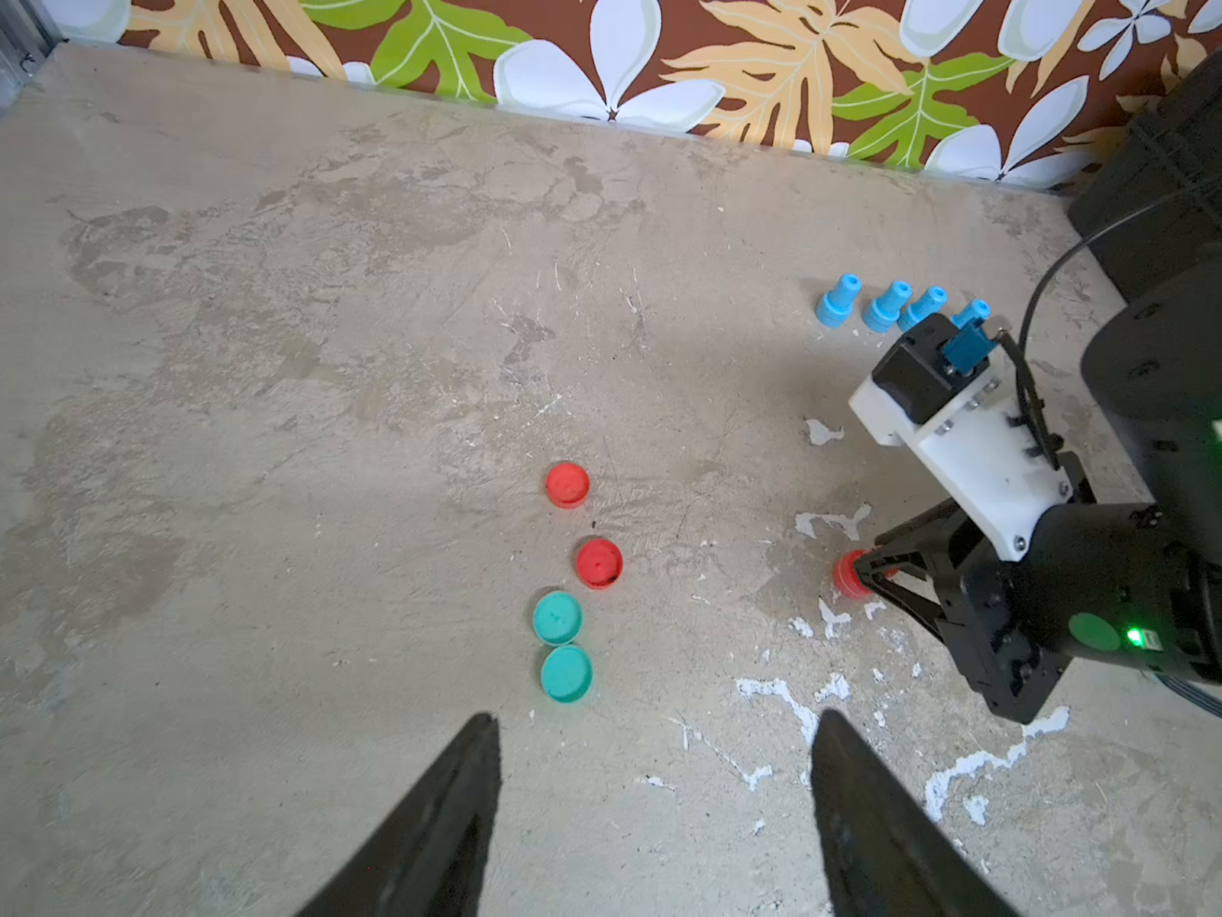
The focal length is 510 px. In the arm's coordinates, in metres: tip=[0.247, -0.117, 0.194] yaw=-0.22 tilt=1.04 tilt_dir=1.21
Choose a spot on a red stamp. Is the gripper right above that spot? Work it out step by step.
Red stamp: at (849, 572)
Spot straight below the gripper: (574, 771)
Gap right in the picture ~ 0.156 m
Gap up in the picture ~ 0.098 m
Picture right, in the arm's axes = (cos(yaw), sin(yaw)) = (cos(-0.22), sin(-0.22)) = (0.976, -0.218)
Picture up, in the arm's axes = (-sin(yaw), cos(yaw)) = (0.218, 0.976)
Move = gap right * picture right + gap up * picture up = 0.156 * (0.976, -0.218) + 0.098 * (0.218, 0.976) = (0.174, 0.062) m
New position = tip + move = (0.247, -0.117) + (0.174, 0.062) = (0.421, -0.055) m
Distance to move = sqrt(0.174**2 + 0.062**2) = 0.185 m
Lined up (within 0.02 m)? 0.185 >= 0.02, so no
